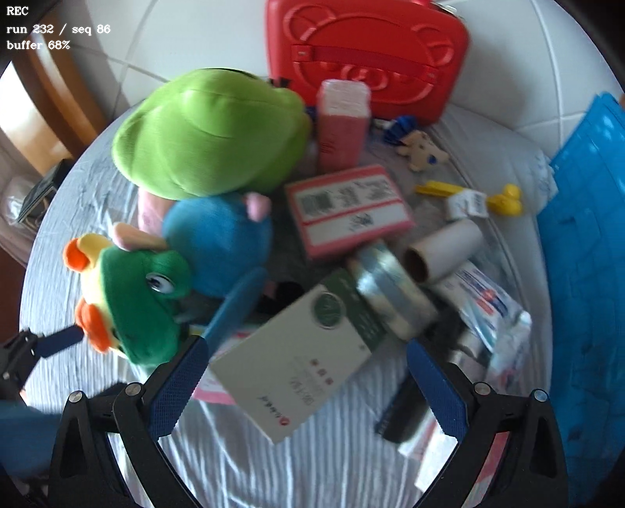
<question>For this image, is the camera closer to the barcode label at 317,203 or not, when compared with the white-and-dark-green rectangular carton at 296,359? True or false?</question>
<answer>false</answer>
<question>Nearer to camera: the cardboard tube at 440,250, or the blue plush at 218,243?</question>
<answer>the blue plush</answer>
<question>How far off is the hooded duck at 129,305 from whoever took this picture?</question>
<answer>5.7 in</answer>
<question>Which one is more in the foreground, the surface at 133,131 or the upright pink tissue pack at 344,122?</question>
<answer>the surface at 133,131</answer>
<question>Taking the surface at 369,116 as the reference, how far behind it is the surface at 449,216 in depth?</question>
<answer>2.7 in</answer>
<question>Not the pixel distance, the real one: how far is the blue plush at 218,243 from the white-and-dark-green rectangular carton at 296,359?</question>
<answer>4.1 in</answer>
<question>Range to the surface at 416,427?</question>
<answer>6.8 in</answer>
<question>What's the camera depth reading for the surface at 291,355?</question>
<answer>6.3 in</answer>
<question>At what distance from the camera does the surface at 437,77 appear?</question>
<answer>8.9 in</answer>
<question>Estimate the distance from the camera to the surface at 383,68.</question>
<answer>9.4 in</answer>
